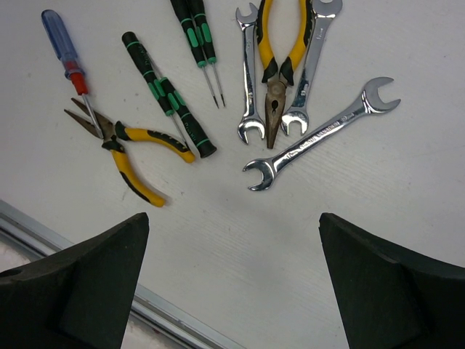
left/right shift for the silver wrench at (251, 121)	right: 1.9 cm
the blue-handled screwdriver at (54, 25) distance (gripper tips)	31.9 cm
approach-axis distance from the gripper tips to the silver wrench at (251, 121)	16.2 cm
